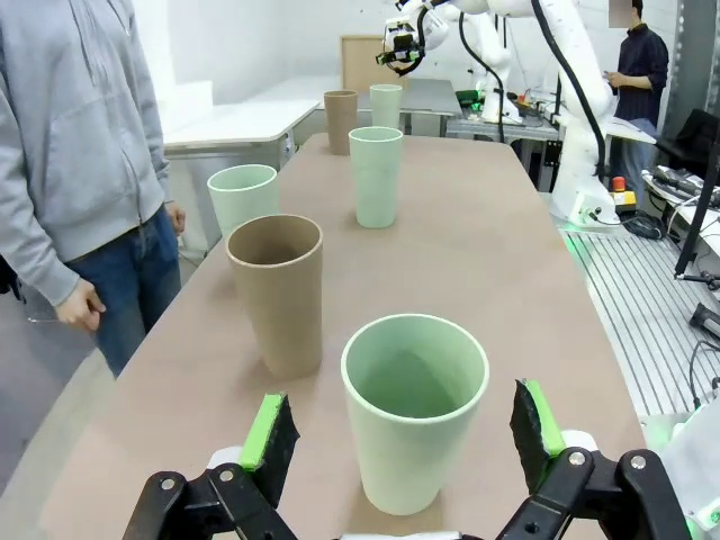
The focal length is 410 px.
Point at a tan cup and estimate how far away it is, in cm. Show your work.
Position in the image: (276, 250)
Edges: (274, 216), (274, 375)
Apparent size = 375 − 216 = 159 px
Actual size ≈ 16.3 cm
Distance = focal length × actual size / apparent size = 410 × 16.3 / 159 = 42.0 cm
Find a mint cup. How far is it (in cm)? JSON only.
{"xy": [376, 146], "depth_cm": 59.8}
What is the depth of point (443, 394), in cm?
27.5
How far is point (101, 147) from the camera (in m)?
0.61
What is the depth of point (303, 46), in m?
3.20
